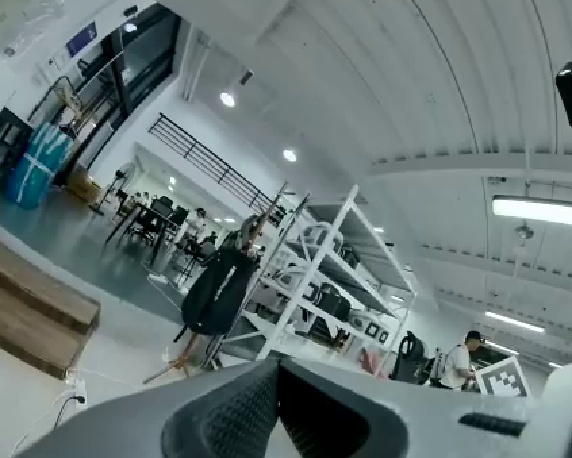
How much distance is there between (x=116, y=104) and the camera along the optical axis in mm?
3595

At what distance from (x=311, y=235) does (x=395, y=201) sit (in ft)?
6.109

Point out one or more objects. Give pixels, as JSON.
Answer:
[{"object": "ribbed white ceiling", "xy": [406, 54]}]

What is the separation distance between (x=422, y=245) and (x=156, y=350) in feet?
13.427

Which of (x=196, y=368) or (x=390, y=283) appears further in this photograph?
(x=390, y=283)

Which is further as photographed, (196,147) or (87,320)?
(196,147)

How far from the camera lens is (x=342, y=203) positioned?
1644 mm

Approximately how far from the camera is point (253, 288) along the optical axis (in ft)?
5.771

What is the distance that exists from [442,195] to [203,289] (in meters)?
2.727

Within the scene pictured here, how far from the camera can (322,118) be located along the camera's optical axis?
7.394ft

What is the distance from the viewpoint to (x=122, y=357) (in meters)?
0.974

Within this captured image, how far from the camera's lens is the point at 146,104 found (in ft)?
15.149

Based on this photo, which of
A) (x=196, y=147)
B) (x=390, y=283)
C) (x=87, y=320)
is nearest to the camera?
(x=87, y=320)

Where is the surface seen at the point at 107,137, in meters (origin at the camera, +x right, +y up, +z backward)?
(-4.459, 2.535, -4.040)

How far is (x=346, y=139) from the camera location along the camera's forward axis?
7.799ft

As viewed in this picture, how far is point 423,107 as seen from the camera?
1504 millimetres

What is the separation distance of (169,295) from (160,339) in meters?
0.707

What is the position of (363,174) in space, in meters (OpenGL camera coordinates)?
(0.968, 0.696, -2.519)
